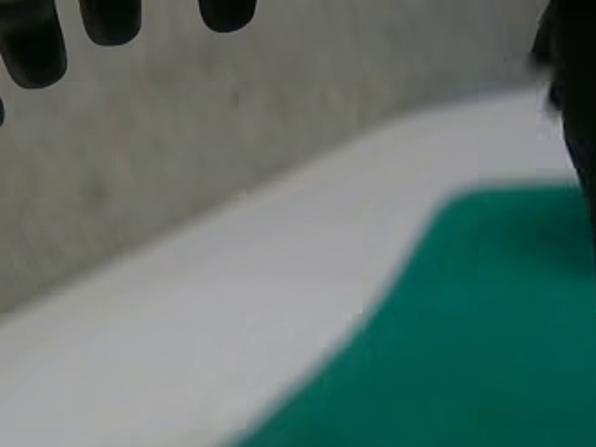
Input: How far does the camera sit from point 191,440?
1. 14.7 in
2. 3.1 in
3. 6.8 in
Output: 1
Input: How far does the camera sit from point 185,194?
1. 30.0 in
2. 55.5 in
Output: 1
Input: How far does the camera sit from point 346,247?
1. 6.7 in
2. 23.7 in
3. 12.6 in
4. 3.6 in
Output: 2
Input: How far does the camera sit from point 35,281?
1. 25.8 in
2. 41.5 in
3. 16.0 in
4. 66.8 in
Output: 1
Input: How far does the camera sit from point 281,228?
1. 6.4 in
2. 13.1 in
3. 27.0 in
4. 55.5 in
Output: 3
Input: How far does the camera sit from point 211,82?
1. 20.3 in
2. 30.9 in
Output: 2
